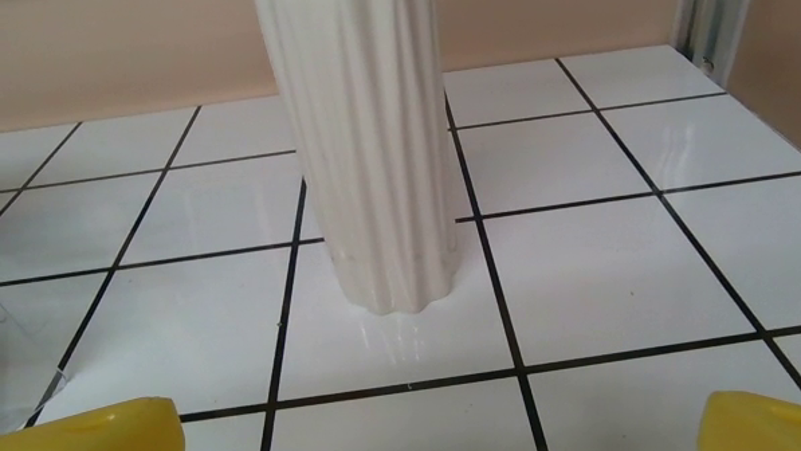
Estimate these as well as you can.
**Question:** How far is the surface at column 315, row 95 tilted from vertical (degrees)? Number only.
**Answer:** 1

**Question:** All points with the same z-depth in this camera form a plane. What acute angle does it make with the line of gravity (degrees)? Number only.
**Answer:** 38

